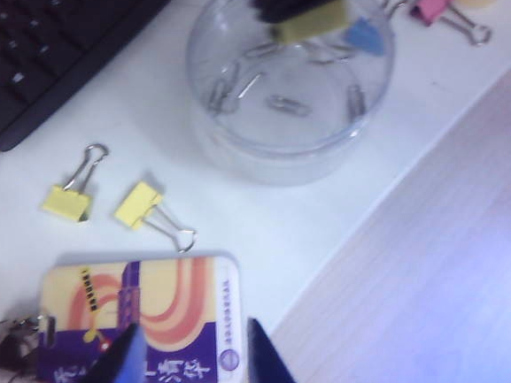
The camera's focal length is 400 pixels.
[request] Distance and direction, both horizontal and vertical, from the gripper's aim to the keyboard at (x=32, y=28) (m)? Leave out the unit. Positive means left and down.
[reply] +0.123, -0.034
[request] Ignoring left-right and up-down, how far ahead of the fingers along the gripper's axis is the keyboard at (x=32, y=28) (m)? Leave out the unit.
[reply] 0.205
